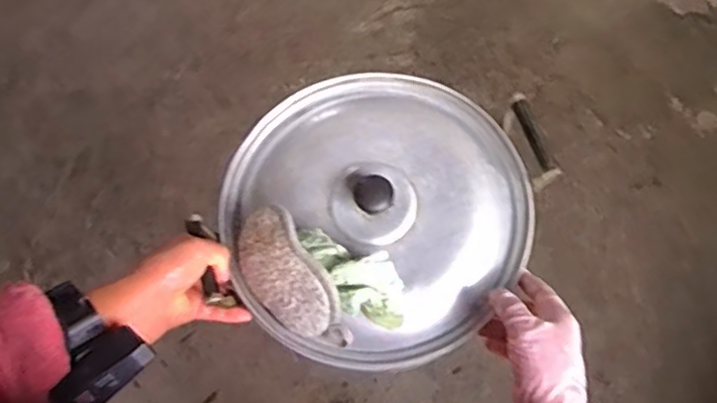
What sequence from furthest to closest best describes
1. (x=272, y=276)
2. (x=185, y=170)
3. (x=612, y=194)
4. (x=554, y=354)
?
(x=185, y=170) > (x=612, y=194) > (x=272, y=276) > (x=554, y=354)

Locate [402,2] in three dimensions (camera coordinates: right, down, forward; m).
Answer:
(0.139, -0.627, 1.998)

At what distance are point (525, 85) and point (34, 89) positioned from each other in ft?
4.941

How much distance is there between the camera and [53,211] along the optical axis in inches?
67.66

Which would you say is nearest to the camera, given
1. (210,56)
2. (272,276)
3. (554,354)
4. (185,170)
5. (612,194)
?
(554,354)

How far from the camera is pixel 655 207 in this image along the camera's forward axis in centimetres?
160.1

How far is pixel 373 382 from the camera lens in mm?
1503

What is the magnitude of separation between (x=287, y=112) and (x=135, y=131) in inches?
54.36

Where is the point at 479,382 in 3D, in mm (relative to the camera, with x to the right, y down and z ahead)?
(279, 420, 1470)

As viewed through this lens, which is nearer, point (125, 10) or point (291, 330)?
point (291, 330)

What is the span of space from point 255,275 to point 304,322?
2.43 inches

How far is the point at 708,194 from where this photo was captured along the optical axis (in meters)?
1.587

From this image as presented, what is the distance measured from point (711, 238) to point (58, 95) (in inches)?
72.73

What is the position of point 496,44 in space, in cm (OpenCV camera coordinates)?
(41.4, -47.4, 191.1)

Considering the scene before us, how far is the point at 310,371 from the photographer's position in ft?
4.975

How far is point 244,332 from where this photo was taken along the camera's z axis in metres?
1.608

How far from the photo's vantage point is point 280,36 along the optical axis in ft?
6.593

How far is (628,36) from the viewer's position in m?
1.843

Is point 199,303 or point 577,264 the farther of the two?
point 577,264

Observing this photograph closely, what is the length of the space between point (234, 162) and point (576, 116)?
1303 mm

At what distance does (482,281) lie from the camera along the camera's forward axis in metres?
0.593

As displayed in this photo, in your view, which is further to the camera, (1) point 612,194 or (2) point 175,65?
(2) point 175,65

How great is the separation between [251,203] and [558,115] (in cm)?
130.6
